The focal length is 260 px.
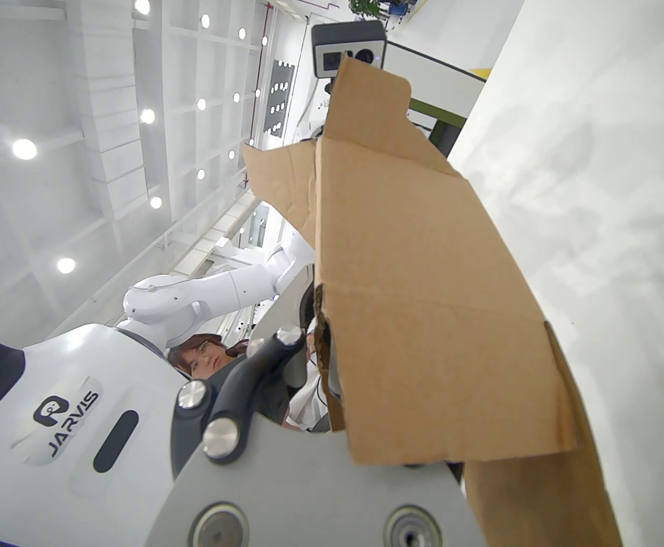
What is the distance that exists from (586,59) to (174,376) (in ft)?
2.183

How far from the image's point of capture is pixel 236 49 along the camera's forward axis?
15.775ft

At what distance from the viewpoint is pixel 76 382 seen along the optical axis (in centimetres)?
28.5

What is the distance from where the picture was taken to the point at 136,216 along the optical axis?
4332mm

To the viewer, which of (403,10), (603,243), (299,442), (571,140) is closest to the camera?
(299,442)

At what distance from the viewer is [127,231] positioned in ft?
13.992

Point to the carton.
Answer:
(421, 312)

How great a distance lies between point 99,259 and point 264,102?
15.918ft

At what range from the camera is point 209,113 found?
4.895 m

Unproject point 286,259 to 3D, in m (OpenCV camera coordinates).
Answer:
(-0.096, -0.032, 0.531)

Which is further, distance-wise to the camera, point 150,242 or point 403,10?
point 150,242

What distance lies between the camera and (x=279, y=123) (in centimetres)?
595.2

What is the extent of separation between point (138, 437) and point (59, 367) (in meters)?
0.135

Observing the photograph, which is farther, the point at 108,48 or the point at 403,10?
the point at 403,10

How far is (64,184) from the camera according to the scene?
3.268 metres

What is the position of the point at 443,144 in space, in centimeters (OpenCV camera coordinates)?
(40.7, -47.7, 88.7)

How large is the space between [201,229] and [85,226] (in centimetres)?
231.8

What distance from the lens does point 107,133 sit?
3.433 metres
